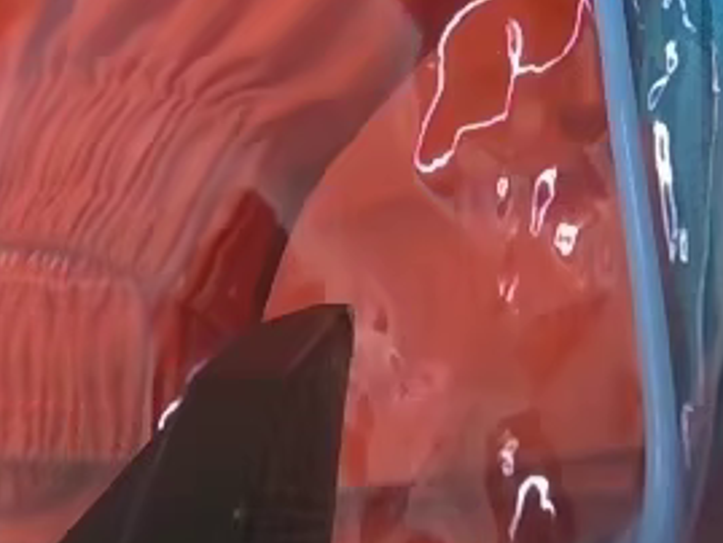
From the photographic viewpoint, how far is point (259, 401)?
7.9cm

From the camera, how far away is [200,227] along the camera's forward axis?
6.34 inches

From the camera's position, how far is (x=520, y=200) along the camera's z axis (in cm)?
13.8

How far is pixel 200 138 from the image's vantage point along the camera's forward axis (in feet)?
0.541

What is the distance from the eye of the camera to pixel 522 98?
0.141 metres

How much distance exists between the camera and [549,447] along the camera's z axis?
0.129 m

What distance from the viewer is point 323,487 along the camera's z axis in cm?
8.9
